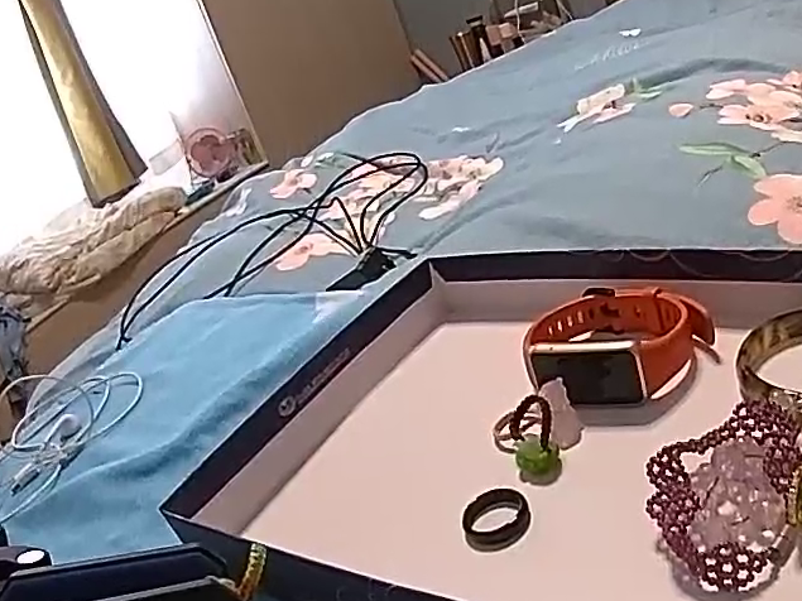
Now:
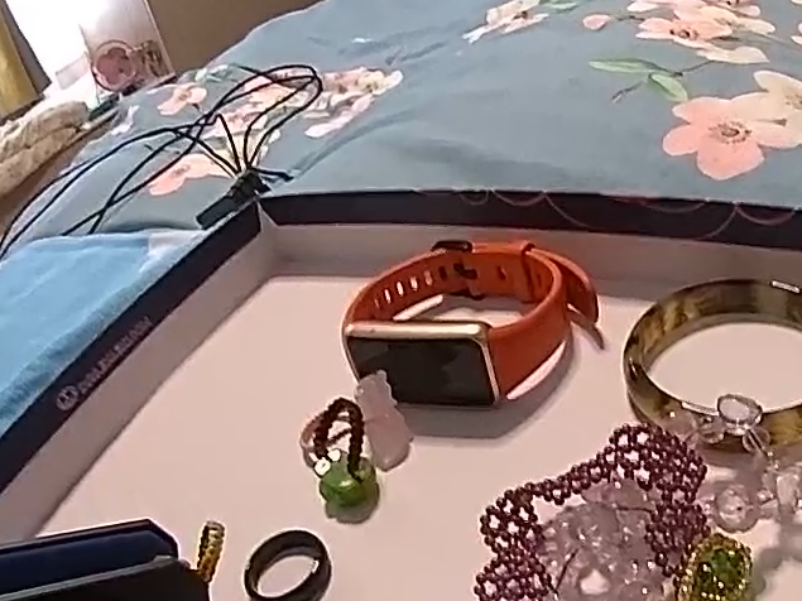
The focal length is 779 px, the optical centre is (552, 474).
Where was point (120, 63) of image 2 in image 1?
[213, 150]
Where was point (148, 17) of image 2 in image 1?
[239, 105]
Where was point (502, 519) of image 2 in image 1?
[660, 466]
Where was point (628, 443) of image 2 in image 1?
[746, 414]
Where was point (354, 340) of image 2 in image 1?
[535, 356]
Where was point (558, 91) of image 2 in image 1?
[654, 173]
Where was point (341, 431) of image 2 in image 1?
[533, 419]
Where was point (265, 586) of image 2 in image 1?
[480, 526]
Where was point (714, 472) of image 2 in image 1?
out of view
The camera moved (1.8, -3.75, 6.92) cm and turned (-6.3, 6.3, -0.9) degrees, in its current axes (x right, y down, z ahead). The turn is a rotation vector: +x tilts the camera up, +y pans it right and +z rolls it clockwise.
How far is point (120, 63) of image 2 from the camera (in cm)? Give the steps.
Match in image 1: (213, 150)
Lens distortion: too large to triangulate
Depth ≈ 193.7 cm
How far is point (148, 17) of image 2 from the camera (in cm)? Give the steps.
Match in image 1: (239, 105)
Lens distortion: too large to triangulate
Depth ≈ 184.7 cm
